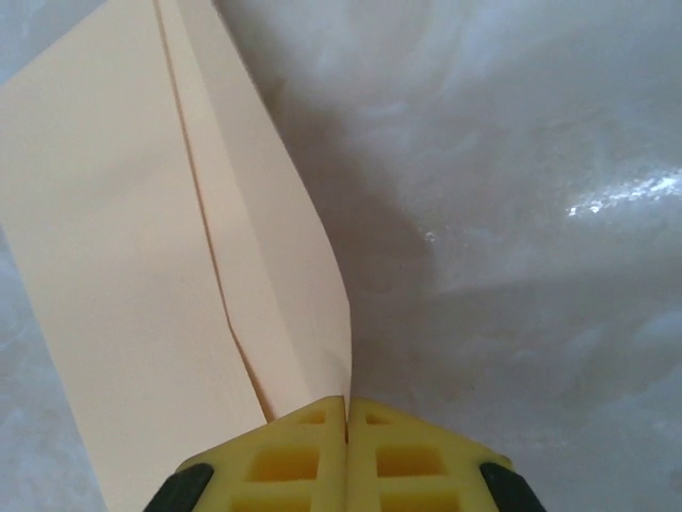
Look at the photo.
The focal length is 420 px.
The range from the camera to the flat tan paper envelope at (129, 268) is 5.7 inches.
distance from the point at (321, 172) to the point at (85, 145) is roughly 3.4 inches
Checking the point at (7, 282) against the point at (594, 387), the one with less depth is the point at (594, 387).
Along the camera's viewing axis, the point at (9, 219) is 6.4 inches out.
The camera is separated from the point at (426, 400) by 4.6 inches.
